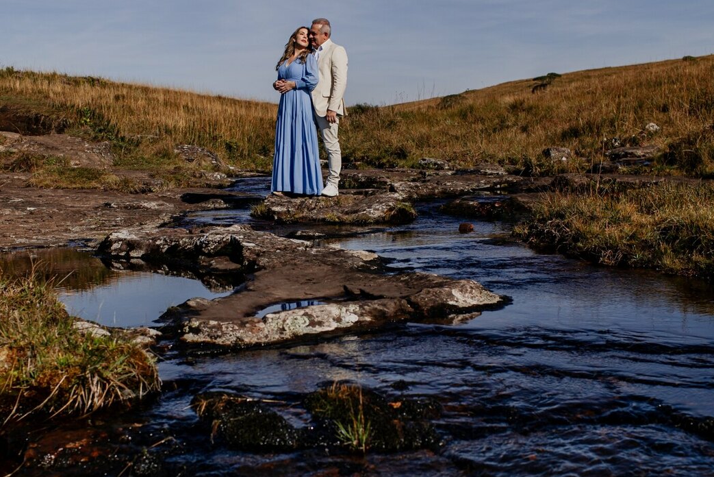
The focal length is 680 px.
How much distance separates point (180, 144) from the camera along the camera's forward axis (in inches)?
861

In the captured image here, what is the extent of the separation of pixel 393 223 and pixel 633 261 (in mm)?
4533

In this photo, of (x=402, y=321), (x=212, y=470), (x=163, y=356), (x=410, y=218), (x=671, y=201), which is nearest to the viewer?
(x=212, y=470)

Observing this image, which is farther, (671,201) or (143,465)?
(671,201)

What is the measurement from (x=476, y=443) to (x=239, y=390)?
1415 mm

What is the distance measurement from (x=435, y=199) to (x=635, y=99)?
35.6 feet

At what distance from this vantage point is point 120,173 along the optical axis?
55.5 feet

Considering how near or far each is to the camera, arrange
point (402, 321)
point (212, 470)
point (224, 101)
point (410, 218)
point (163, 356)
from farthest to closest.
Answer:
point (224, 101), point (410, 218), point (402, 321), point (163, 356), point (212, 470)

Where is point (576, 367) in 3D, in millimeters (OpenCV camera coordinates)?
(1347, 797, 4288)

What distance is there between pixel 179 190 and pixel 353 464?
13.1 m

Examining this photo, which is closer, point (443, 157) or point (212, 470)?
point (212, 470)

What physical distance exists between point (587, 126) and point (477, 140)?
323cm

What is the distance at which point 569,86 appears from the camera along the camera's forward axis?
97.7 feet

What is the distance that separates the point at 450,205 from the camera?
41.5ft

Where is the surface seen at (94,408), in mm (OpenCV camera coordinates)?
(-1432, 929, 3607)

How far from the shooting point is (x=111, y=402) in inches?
145

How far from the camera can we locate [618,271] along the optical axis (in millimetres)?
7361

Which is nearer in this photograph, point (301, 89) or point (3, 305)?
point (3, 305)

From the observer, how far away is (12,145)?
17.3m

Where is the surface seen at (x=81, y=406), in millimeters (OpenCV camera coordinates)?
(-1505, 912, 3597)

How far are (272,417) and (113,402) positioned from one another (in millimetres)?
977

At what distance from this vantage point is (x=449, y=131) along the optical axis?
78.7 feet

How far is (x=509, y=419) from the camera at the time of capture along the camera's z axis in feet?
11.6
